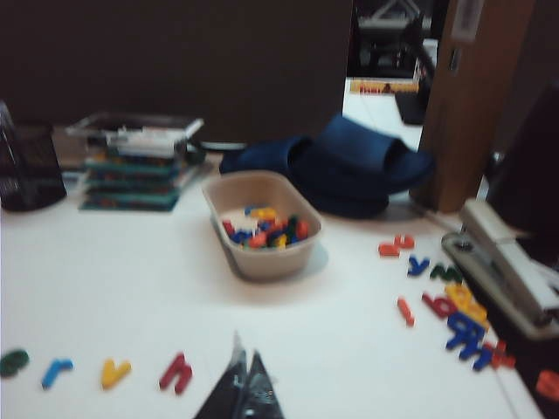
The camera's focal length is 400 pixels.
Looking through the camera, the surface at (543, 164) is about 50.4 cm away.
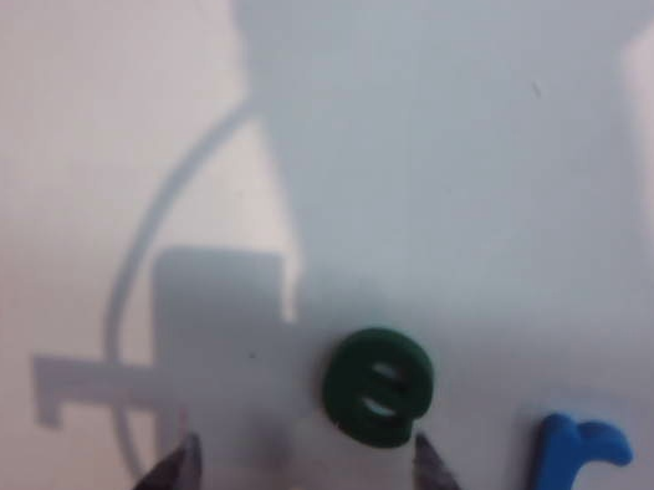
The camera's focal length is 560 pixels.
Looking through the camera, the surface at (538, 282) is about 11.0 cm away.
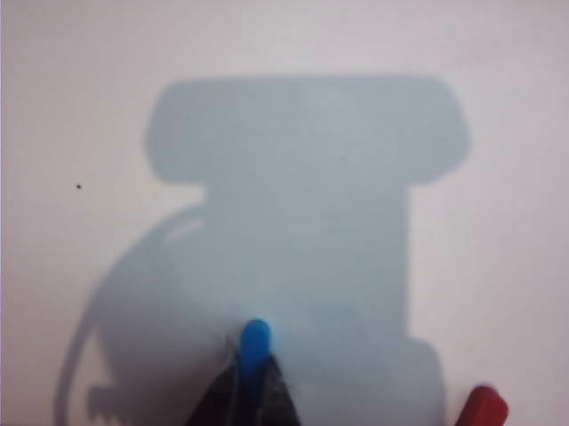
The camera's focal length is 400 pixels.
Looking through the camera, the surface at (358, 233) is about 8.6 cm away.
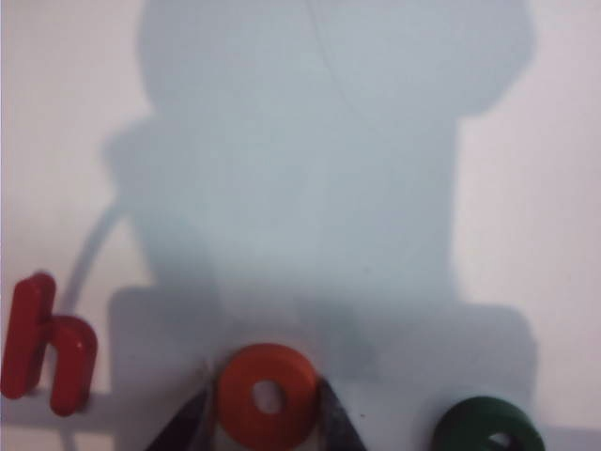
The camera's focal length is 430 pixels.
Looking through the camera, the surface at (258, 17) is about 8.5 cm away.
